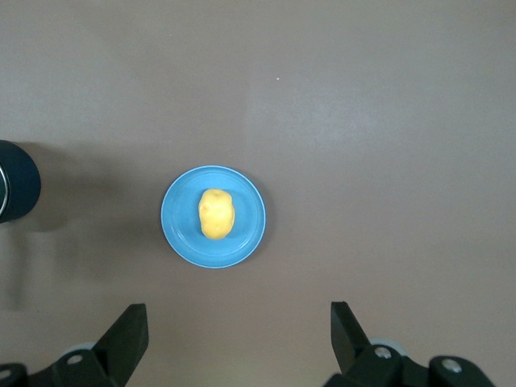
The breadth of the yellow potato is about 6.1 cm.
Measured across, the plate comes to 19.8 cm.
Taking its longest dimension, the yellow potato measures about 9.0 cm.
